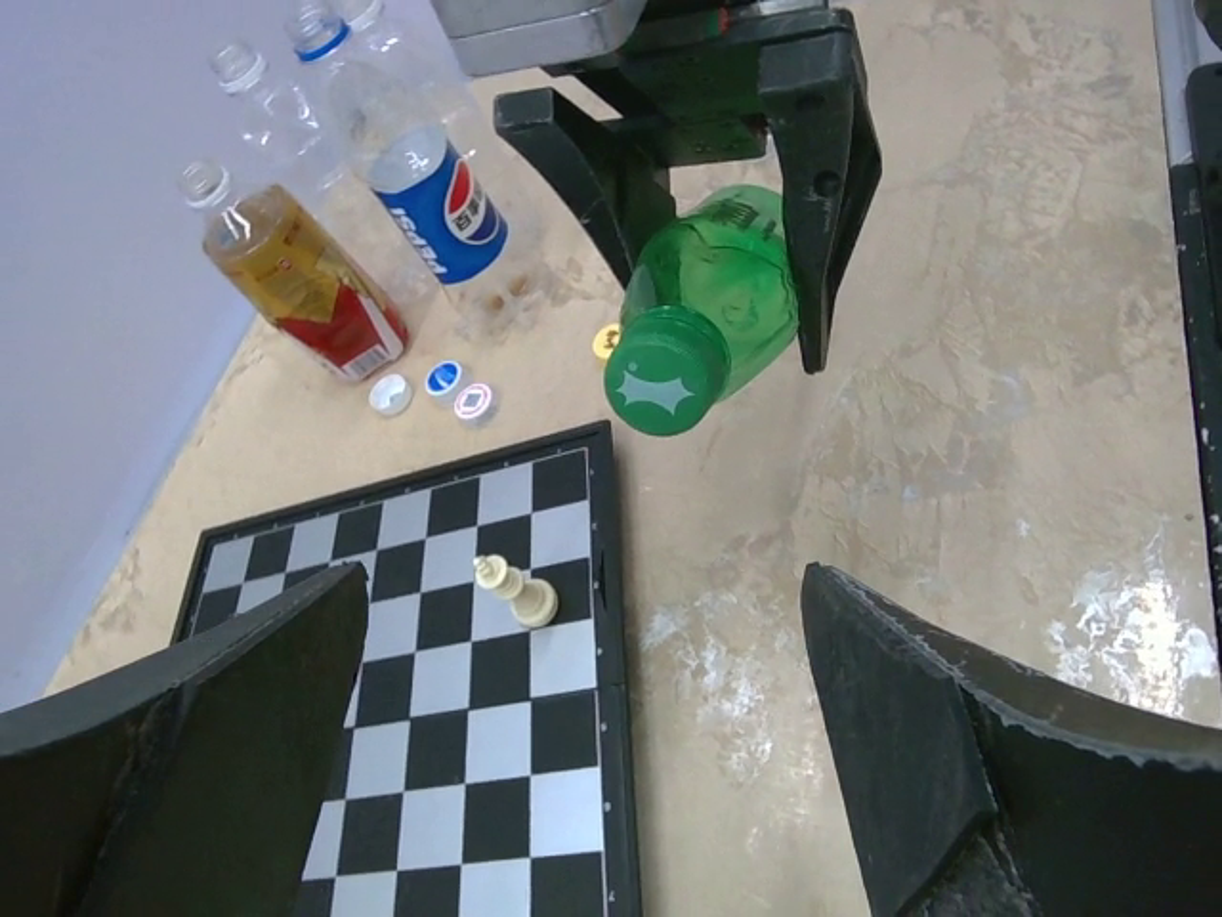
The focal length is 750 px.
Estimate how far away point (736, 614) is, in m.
0.378
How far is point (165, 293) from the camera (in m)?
0.639
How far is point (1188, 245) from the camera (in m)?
0.385
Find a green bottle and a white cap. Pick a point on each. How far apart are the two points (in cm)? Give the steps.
Green bottle: at (711, 304), depth ≈ 21.2 cm
White cap: at (239, 65), depth ≈ 46.0 cm
Difference in the image plane ≈ 33.4 cm
Depth difference = 46.0 - 21.2 = 24.8 cm
Total distance = sqrt(difference in the image plane^2 + depth difference^2) = sqrt(33.4^2 + 24.8^2) = 41.6 cm
